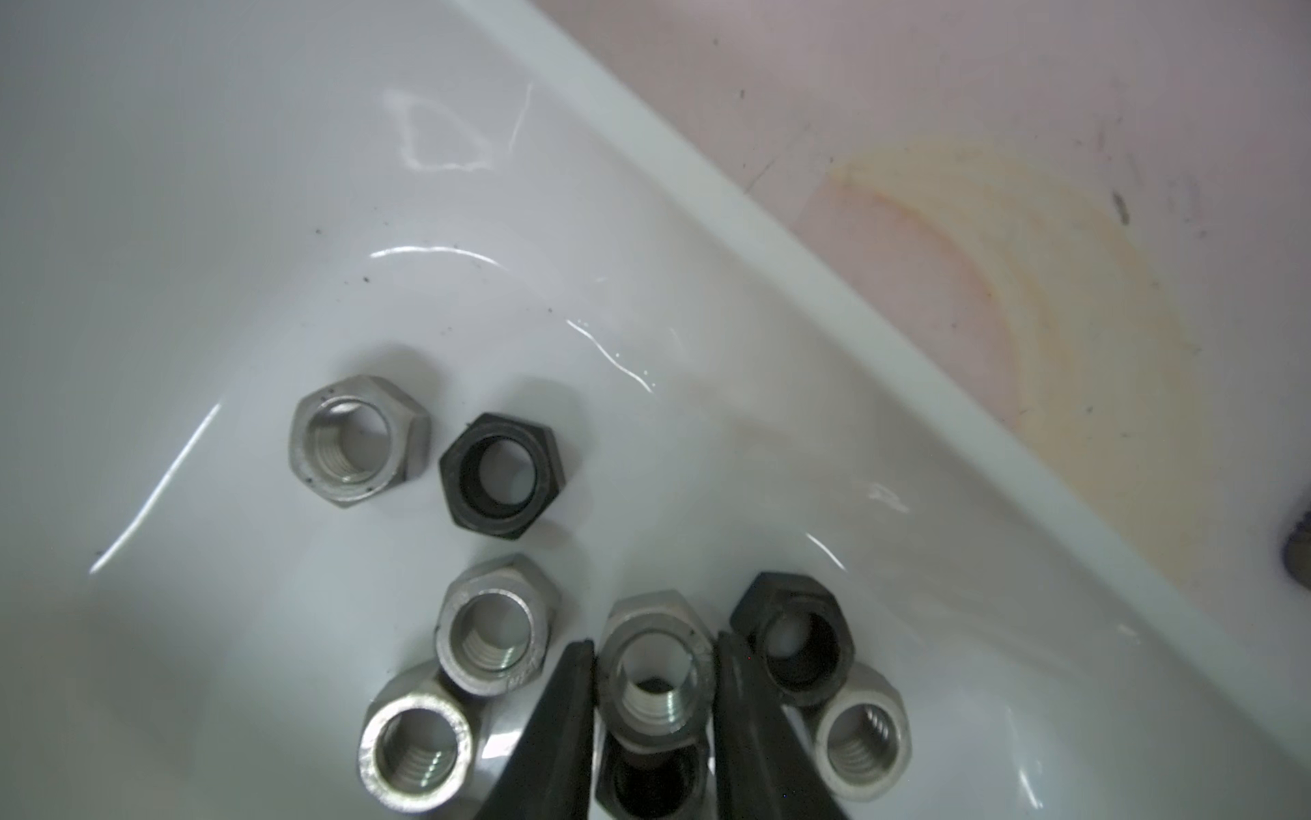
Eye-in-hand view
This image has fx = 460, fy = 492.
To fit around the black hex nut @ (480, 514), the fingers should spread 2.6 centimetres.
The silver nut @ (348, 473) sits 10.0 centimetres from the camera.
